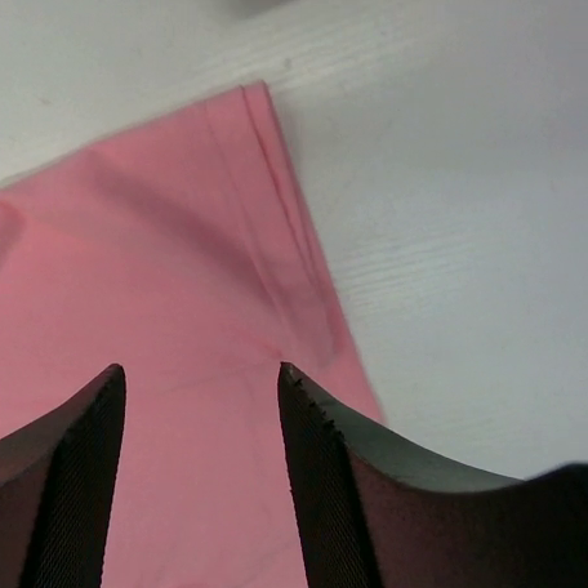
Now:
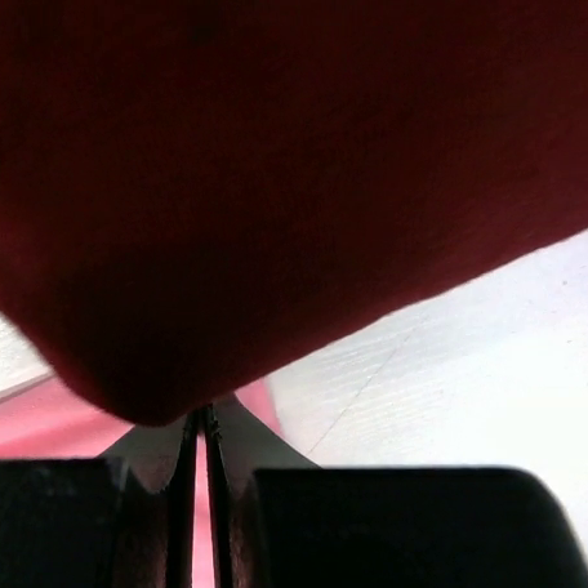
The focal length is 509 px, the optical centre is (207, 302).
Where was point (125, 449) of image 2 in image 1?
on the gripper
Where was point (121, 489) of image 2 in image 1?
on the gripper
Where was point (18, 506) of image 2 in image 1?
on the gripper
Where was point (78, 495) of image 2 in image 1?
on the gripper
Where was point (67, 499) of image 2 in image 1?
on the gripper
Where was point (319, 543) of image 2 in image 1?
on the gripper
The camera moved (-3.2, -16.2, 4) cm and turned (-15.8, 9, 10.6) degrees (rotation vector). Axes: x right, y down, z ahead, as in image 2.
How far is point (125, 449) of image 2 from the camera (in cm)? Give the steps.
In image 1: it moves with the camera, so can't triangulate
Depth by eye ≈ 8.6 cm
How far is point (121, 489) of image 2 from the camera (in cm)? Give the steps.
In image 1: it moves with the camera, so can't triangulate
Depth by eye ≈ 3.4 cm
